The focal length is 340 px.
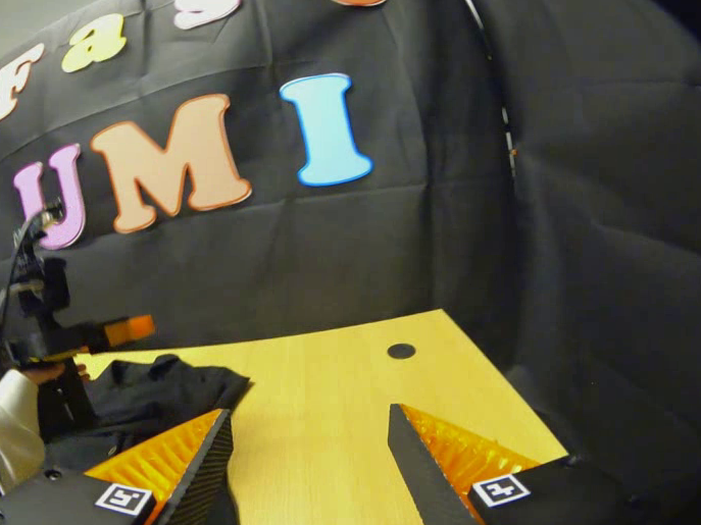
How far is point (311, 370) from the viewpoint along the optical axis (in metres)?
0.540

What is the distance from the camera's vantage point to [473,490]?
0.206ft

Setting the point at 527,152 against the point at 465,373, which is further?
the point at 527,152

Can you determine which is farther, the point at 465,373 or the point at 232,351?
the point at 232,351

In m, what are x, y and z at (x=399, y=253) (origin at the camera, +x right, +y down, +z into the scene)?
(0.110, -0.025, 0.745)

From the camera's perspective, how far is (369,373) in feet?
1.687

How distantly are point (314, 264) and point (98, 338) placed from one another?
49.2cm

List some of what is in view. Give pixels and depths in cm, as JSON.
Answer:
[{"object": "garment", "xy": [163, 387], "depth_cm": 50.0}]

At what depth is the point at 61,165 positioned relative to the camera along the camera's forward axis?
1.906 ft

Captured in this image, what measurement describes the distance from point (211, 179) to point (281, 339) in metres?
0.417

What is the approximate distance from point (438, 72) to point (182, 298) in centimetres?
85.2

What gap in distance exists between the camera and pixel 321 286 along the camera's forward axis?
2.410 ft

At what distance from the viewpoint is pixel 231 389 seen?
1.587 ft

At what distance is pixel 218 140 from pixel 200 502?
72.9 centimetres

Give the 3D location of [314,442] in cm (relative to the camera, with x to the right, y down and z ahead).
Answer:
(-3.8, 25.9, 36.9)

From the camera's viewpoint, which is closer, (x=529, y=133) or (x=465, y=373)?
(x=465, y=373)

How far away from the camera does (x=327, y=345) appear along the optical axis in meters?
0.627

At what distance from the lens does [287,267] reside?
716 mm
